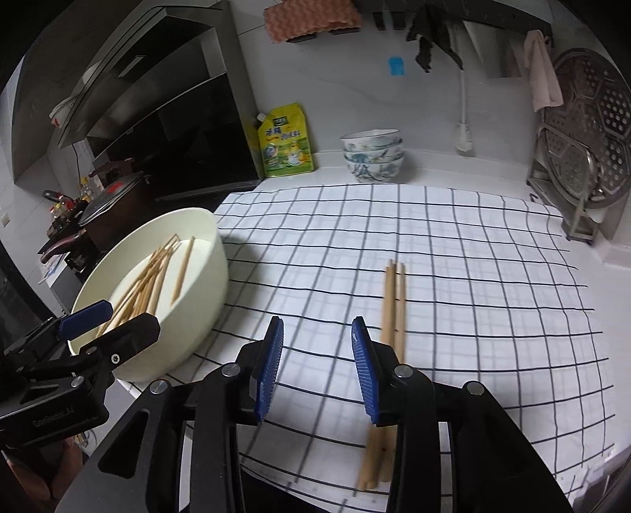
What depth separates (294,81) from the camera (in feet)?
1.391

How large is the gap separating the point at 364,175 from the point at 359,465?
0.428m

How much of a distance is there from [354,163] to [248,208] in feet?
0.727

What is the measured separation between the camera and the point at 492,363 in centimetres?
17.4

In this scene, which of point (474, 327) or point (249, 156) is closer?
point (474, 327)

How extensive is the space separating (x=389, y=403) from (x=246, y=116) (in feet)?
1.925

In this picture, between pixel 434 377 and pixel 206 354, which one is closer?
pixel 434 377

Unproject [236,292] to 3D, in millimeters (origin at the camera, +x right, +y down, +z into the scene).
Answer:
(-106, 31, 304)

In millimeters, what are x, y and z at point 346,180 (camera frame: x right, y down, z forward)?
(62, -185, 482)

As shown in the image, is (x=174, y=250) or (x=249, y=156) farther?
(x=249, y=156)

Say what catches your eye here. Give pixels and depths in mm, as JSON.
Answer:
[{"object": "checked cloth", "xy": [473, 276], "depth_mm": 251}]

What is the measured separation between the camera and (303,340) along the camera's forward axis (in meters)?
0.238

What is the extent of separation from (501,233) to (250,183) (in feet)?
1.796

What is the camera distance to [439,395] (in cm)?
6.7

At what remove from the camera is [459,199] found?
1.103 feet

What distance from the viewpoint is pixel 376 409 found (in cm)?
6.6

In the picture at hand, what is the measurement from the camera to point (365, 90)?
40.2 cm

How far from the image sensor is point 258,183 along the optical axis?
1.832 feet
